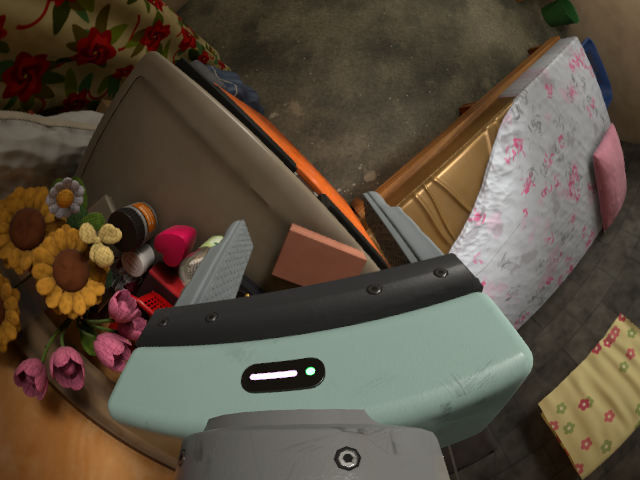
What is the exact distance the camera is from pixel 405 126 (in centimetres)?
121.4

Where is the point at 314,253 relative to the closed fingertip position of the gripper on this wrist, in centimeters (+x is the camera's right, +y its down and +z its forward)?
(0.4, 3.2, 14.9)

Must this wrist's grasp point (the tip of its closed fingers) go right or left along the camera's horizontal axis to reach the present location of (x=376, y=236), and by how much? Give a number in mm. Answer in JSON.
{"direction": "right", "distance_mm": 46}

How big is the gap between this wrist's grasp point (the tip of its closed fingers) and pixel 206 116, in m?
0.234

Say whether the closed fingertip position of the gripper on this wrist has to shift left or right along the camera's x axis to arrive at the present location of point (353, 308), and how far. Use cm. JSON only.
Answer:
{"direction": "right", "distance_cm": 2.0}

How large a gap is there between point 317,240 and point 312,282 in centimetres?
6.4

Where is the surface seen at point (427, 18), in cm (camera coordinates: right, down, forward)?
(62.9, -129.6, 96.5)

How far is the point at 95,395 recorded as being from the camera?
22.7 cm

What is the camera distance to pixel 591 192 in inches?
34.72

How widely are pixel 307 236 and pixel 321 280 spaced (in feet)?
0.226

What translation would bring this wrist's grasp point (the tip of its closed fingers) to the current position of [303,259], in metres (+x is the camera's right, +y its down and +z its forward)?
(-0.011, 0.041, 0.153)

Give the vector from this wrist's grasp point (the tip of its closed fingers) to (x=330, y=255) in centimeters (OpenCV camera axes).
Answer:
(2.5, 3.5, 15.1)

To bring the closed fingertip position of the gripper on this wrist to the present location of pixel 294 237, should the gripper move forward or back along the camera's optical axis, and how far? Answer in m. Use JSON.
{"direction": "forward", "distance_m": 0.140}

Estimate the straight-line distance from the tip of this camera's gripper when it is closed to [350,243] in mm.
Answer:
186

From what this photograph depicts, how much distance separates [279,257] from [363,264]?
11.5cm

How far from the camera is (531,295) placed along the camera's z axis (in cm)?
110.1

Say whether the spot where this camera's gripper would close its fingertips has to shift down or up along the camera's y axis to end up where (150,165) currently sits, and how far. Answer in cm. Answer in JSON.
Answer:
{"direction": "up", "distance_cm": 9.8}

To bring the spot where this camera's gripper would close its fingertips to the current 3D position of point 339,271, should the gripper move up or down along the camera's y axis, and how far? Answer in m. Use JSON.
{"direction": "down", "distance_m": 0.058}

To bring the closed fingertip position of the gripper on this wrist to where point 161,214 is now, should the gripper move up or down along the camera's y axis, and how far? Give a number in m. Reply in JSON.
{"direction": "up", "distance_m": 0.025}

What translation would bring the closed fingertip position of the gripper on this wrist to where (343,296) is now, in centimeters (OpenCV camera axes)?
(1.7, 3.0, -11.6)
